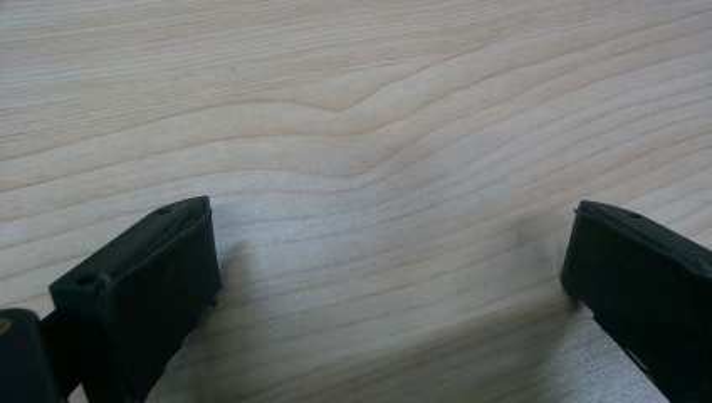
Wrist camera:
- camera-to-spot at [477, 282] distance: 10.1 cm
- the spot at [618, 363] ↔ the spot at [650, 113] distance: 8.1 cm
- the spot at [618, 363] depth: 9.6 cm
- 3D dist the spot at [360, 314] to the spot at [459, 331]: 2.7 cm
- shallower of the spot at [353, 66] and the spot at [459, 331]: The spot at [459, 331]
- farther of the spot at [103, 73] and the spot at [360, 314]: The spot at [103, 73]
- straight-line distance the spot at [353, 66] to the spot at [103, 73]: 8.9 cm
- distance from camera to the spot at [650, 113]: 11.9 cm
